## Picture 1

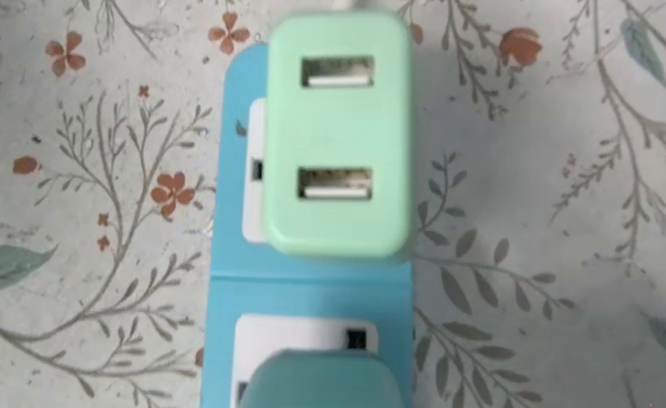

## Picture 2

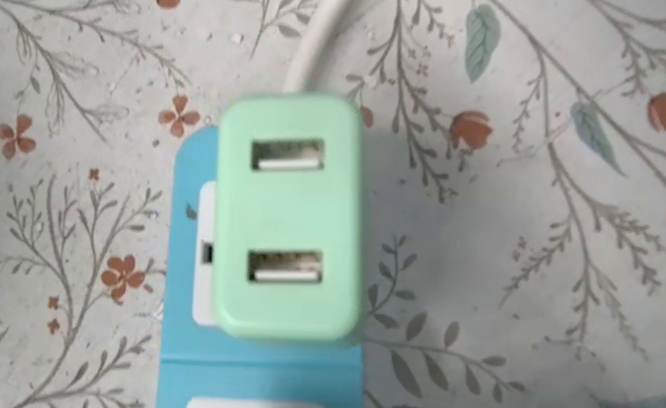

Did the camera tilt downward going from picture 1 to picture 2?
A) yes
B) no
B
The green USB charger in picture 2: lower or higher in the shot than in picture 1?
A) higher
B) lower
B
